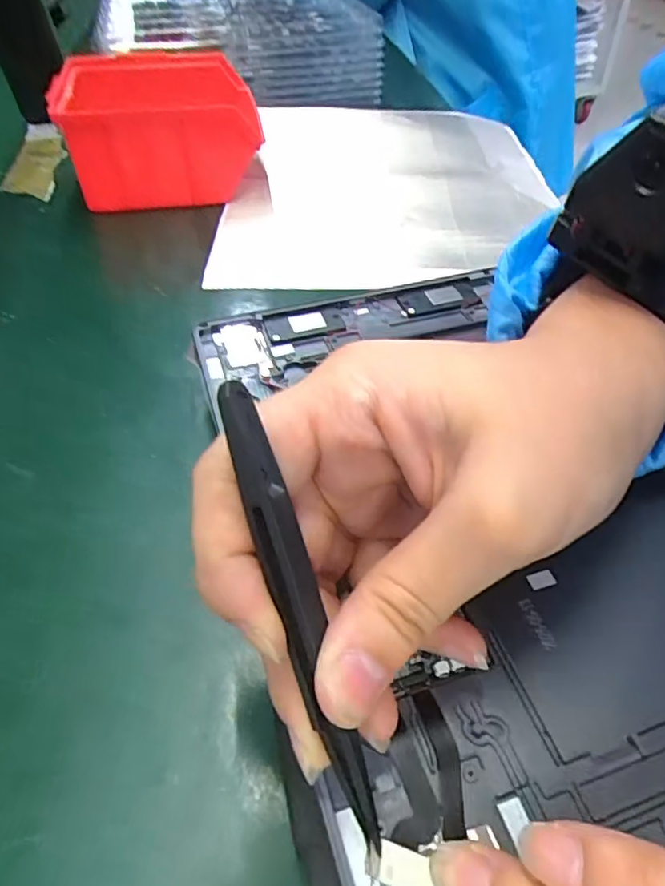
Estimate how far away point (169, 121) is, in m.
0.383
